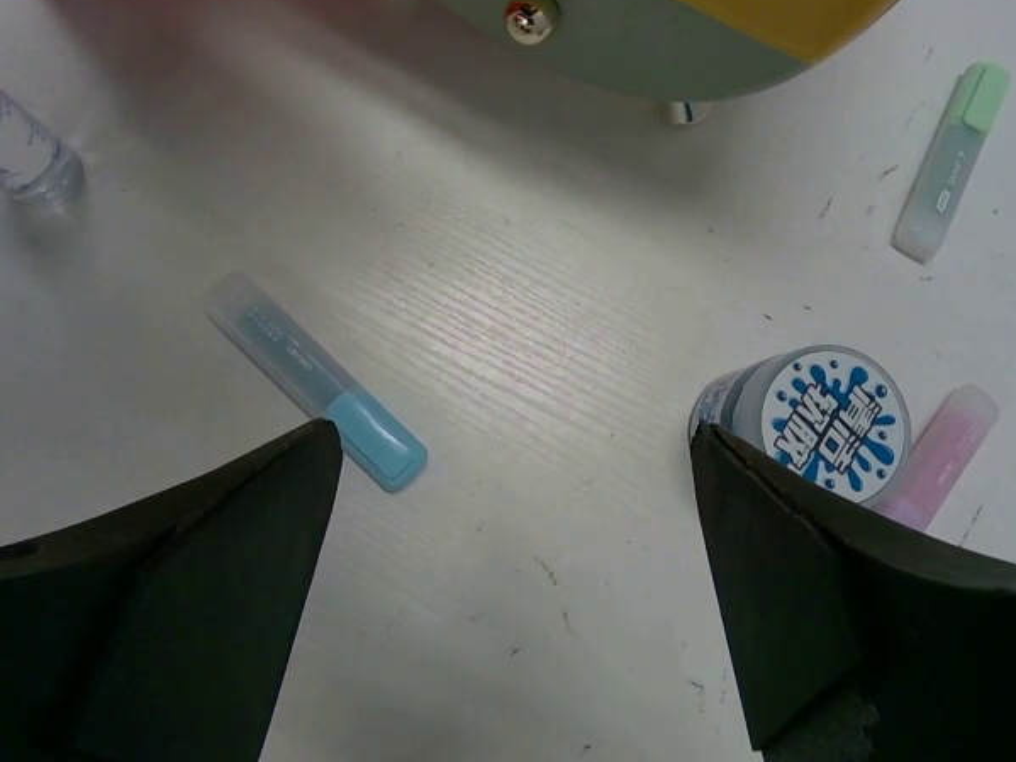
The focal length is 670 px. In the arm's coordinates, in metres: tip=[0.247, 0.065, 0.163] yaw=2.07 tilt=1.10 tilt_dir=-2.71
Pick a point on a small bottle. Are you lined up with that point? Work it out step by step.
Small bottle: at (39, 167)
Going straight down, the gripper lands at: (483, 470)
Error right in the picture ≈ -0.189 m
Error up in the picture ≈ 0.120 m
Picture right, in the arm's axes = (cos(yaw), sin(yaw)) = (cos(2.07), sin(2.07)) = (-0.479, 0.878)
Picture up, in the arm's axes = (-sin(yaw), cos(yaw)) = (-0.878, -0.479)
Move = error right · picture right + error up · picture up = -0.189 · (-0.479, 0.878) + 0.120 · (-0.878, -0.479) = (-0.015, -0.223) m
Target = tip + move = (0.247, 0.065) + (-0.015, -0.223) = (0.232, -0.158) m
Length of the move = √((-0.015)² + (-0.223)²) = 0.224 m
Lined up (within 0.02 m)? 0.224 ≥ 0.02, so no
